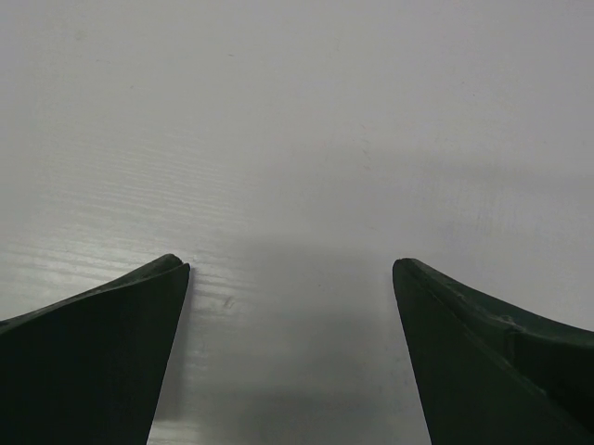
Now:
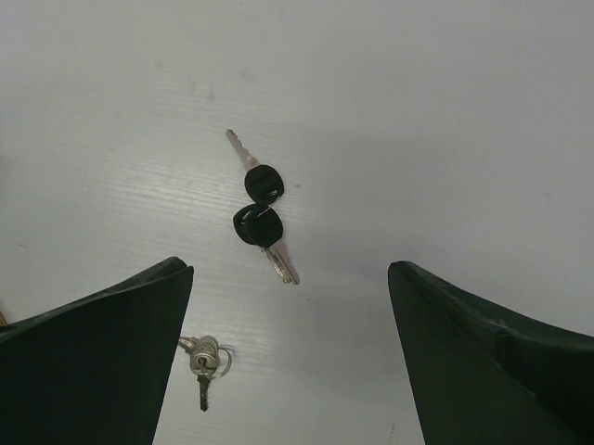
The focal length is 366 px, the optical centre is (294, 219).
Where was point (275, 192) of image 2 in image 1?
out of view
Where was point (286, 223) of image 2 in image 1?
out of view
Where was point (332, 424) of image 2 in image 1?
out of view
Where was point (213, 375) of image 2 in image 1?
out of view
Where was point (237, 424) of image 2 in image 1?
out of view
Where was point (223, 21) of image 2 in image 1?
out of view
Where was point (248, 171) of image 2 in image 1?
out of view
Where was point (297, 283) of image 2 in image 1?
out of view
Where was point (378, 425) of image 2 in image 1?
out of view
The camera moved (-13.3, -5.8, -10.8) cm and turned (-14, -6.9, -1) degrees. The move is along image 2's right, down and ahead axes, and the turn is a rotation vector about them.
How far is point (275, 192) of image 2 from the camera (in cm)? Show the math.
In image 1: out of view, so can't triangulate
Depth by eye: about 26.8 cm
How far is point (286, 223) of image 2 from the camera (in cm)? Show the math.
In image 1: out of view, so can't triangulate
Depth by eye: about 27.2 cm
